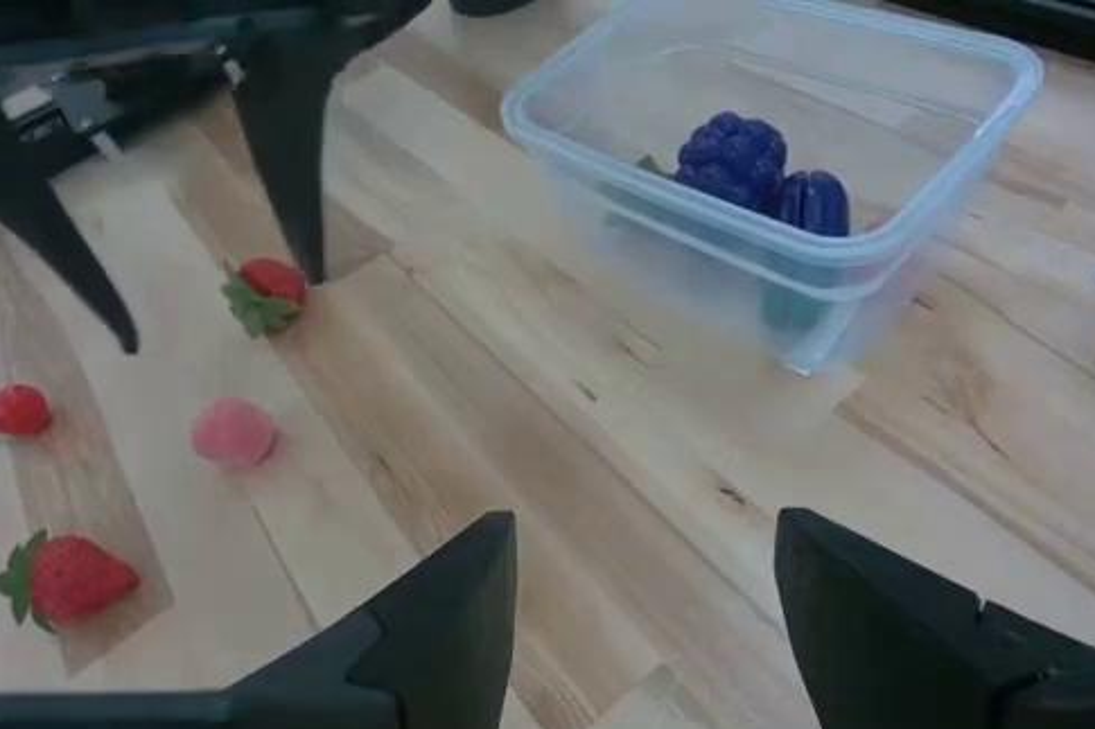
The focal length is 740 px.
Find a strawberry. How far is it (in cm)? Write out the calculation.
Location: (62, 583)
Endpoints: (29, 539), (91, 614)
Apparent size = sqrt((91 - 29)^2 + (614 - 539)^2) = 97 px
True size ≈ 3.8 cm
Distance = focal length * true size / apparent size = 740 * 3.8 / 97 = 29.0 cm
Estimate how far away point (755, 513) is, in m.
0.26
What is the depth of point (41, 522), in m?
0.33
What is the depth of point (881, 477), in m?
0.26
